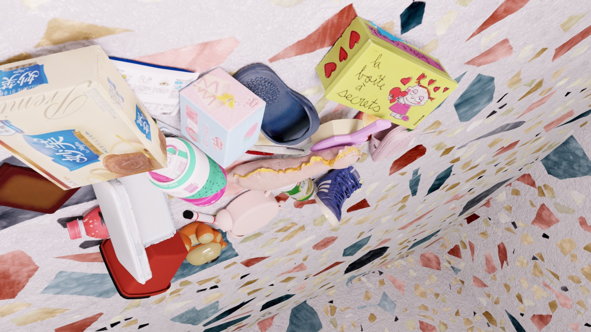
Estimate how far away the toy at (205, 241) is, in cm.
102.3
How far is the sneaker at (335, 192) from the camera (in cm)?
104.6
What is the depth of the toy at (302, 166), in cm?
84.3
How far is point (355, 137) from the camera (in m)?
0.792
